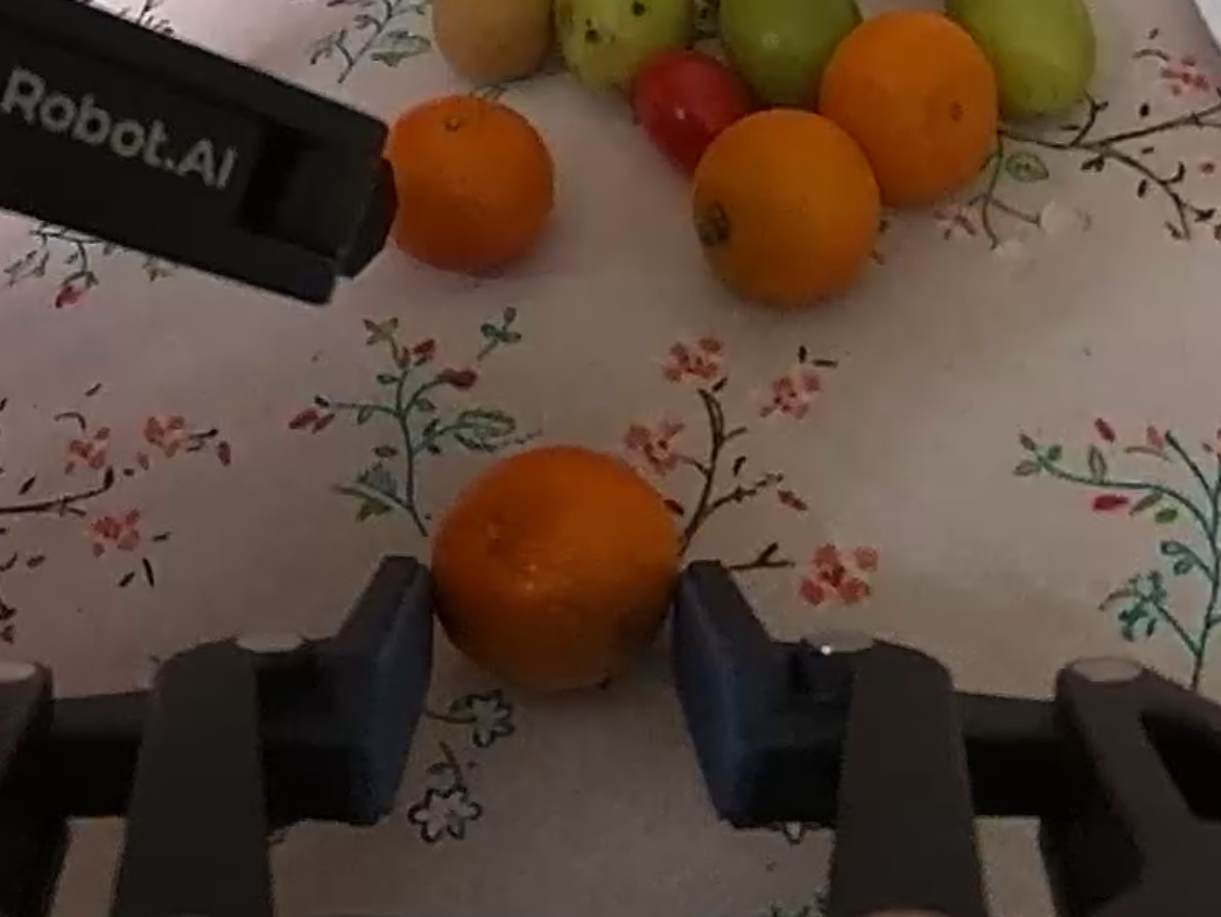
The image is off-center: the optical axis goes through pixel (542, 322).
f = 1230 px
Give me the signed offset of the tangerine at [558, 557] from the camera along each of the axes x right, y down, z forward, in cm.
(0.2, 2.8, 13.3)
